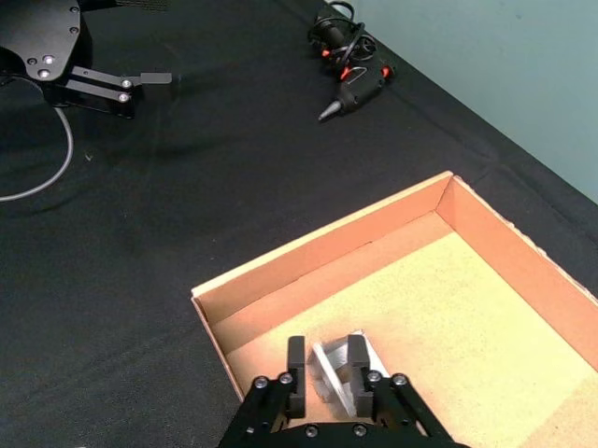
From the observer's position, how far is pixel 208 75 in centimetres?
39.9

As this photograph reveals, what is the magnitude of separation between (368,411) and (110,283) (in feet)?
0.616

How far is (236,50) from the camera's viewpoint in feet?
1.424

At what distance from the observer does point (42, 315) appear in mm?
228

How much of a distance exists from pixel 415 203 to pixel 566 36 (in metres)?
0.465

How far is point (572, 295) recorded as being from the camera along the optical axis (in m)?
0.223

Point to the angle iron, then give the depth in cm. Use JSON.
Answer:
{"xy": [327, 383], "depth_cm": 19.6}

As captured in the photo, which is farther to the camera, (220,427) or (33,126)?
(33,126)

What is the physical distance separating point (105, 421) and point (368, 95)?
347 mm

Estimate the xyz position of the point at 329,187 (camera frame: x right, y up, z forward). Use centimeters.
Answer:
(2.6, 3.2, 31.0)

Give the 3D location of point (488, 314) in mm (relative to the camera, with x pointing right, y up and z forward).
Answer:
(128, -60, 246)

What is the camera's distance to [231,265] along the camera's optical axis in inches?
10.18

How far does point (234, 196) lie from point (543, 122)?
1.837 ft

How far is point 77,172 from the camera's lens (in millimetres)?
302

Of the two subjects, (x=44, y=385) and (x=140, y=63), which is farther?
(x=140, y=63)

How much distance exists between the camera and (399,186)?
31.5cm

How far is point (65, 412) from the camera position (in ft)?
0.646
